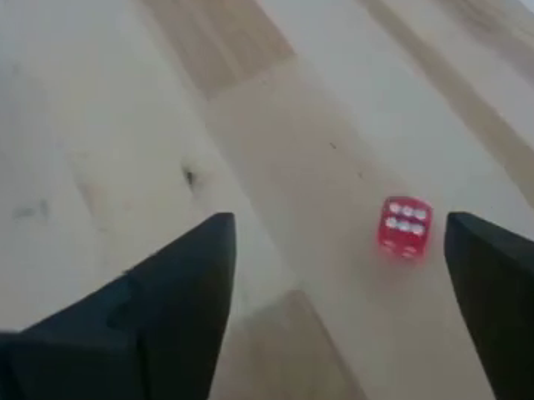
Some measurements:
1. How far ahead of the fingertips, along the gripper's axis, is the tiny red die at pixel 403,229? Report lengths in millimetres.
Looks like 25 mm.
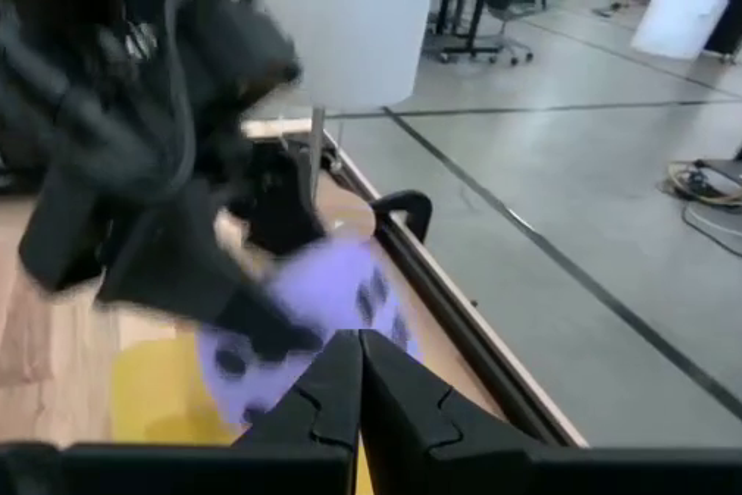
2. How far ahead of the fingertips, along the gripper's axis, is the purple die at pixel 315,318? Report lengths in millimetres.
Looks like 79 mm.
